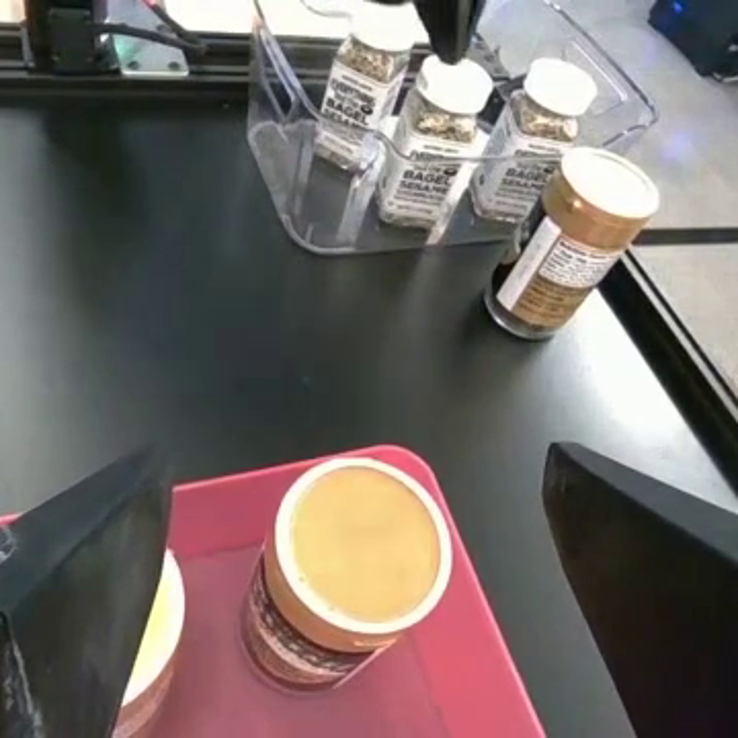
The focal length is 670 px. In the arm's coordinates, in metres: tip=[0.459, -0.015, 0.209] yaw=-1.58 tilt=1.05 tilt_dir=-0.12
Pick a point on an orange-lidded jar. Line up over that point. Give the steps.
Orange-lidded jar: at (353, 575)
Where the gripper would land: (245, 729)
Error right in the picture ≈ 0.021 m
Error up in the picture ≈ 0.024 m
Picture right, in the arm's axes = (cos(yaw), sin(yaw)) = (cos(-1.58), sin(-1.58)) = (-0.009, -1.000)
Picture up, in the arm's axes = (-sin(yaw), cos(yaw)) = (1.000, -0.009)
Move = error right × picture right + error up × picture up = 0.021 × (-0.009, -1.000) + 0.024 × (1.000, -0.009) = (0.024, -0.021) m
Goal = tip + move = (0.459, -0.015) + (0.024, -0.021) = (0.483, -0.036) m
Distance to move = √(0.024² + (-0.021)²) = 0.032 m
Lined up before the move (within 0.02 m)? 0.032 ≥ 0.02, so no
